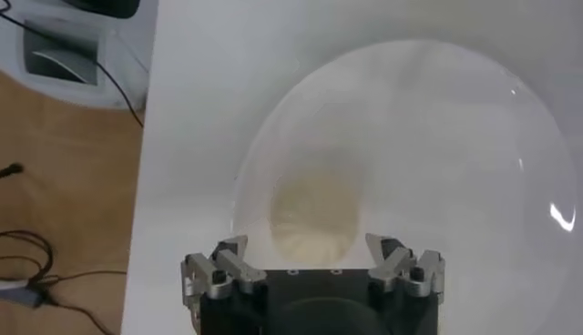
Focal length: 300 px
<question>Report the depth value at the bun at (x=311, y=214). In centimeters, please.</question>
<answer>26.8 centimeters</answer>
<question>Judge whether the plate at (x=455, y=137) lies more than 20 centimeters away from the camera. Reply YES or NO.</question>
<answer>YES</answer>
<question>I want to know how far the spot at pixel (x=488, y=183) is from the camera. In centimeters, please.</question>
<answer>28.1 centimeters</answer>
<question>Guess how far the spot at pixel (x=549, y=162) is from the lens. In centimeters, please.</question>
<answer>26.9 centimeters</answer>
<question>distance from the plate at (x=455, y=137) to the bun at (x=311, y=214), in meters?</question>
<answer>0.150 meters</answer>
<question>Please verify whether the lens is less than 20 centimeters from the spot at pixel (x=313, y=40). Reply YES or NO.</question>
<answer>NO</answer>
